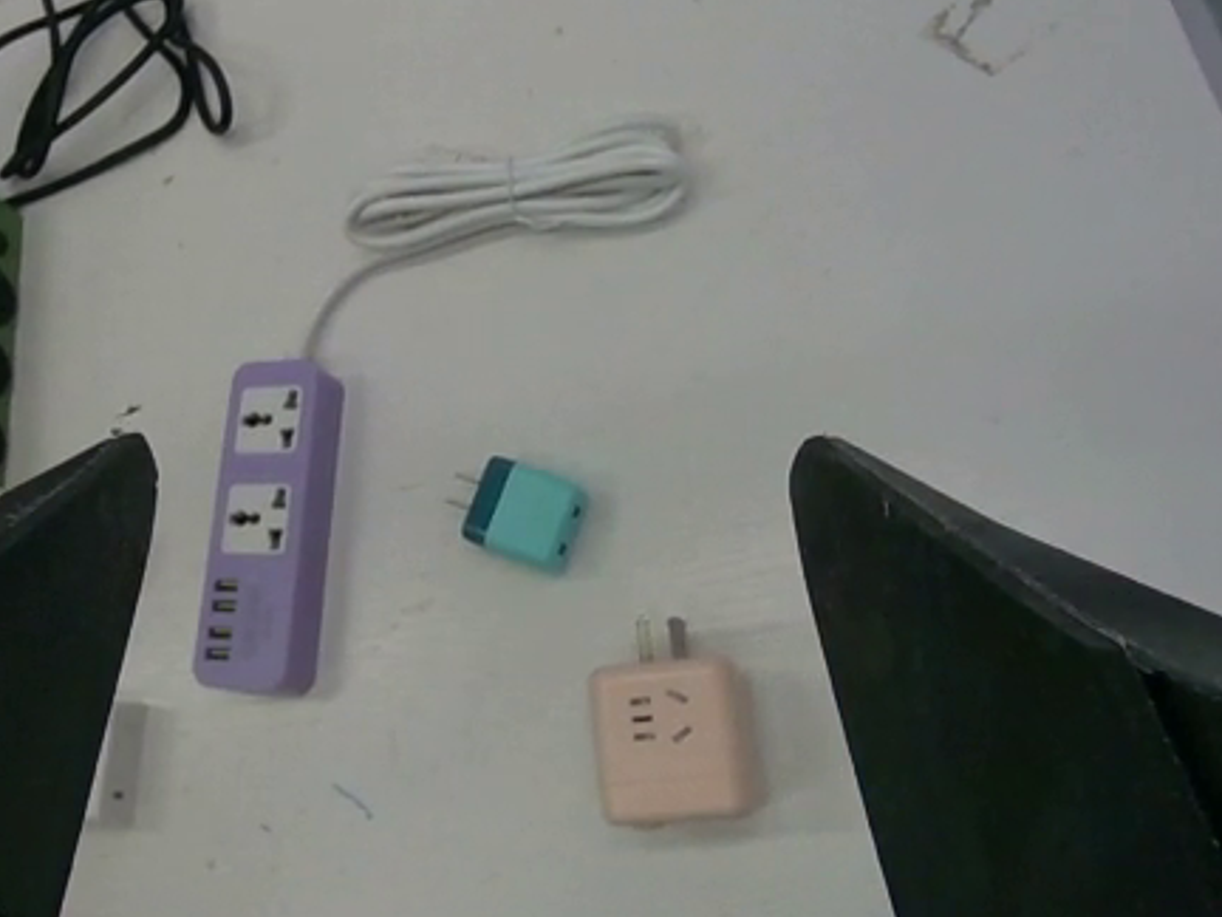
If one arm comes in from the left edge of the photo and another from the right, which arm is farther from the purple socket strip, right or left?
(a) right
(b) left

(a)

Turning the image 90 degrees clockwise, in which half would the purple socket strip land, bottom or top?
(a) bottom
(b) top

(b)

